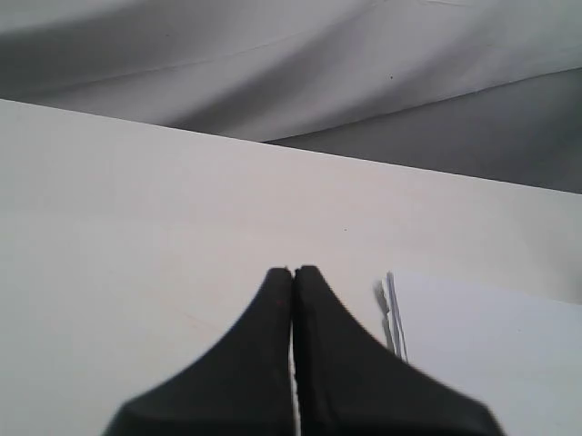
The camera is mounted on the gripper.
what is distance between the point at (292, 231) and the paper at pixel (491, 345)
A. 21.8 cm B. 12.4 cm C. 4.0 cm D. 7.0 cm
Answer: A
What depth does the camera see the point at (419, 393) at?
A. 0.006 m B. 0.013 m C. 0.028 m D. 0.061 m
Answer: D
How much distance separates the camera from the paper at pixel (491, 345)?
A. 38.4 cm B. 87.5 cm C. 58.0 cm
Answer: A
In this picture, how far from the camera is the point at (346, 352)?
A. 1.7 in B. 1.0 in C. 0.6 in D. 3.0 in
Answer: D
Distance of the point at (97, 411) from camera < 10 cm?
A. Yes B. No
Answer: B
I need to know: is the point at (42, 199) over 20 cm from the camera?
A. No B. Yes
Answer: B
